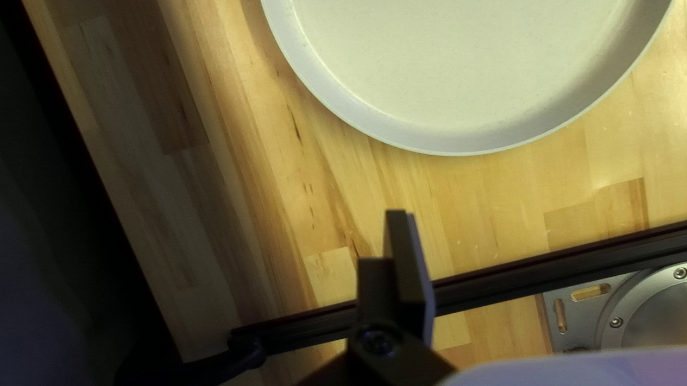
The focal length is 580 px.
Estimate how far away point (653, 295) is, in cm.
40.5
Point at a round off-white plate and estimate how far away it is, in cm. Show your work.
Position in the image: (460, 33)
Edges: (277, 42), (649, 42)
Span in pixels = 649 - 277 = 372 px
Physical span: about 22.3 cm
Depth = focal length * physical span / span in pixels = 580 * 22.3 / 372 = 34.8 cm
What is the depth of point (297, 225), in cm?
41.5
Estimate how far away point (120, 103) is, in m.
0.387
